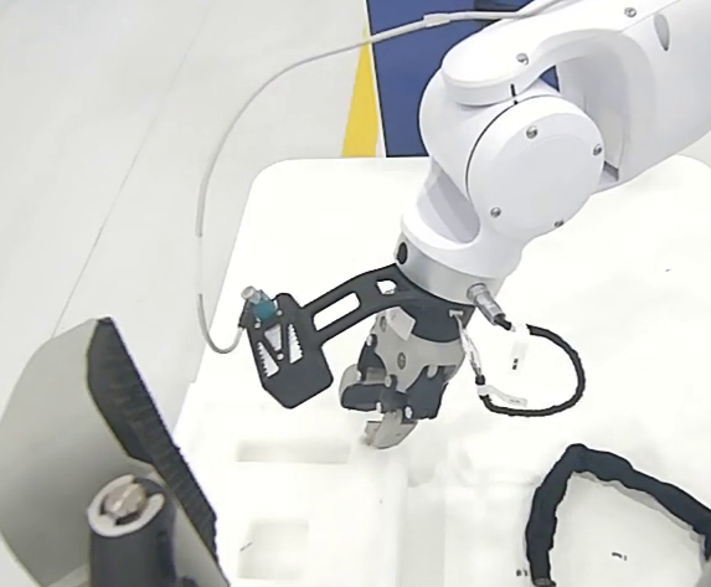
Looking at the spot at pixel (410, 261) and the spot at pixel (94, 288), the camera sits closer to the spot at pixel (410, 261).
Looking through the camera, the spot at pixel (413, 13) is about 74 centimetres away.
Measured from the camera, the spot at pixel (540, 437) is 52 centimetres away.
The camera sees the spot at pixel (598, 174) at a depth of 31 centimetres.
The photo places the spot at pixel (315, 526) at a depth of 47 centimetres.
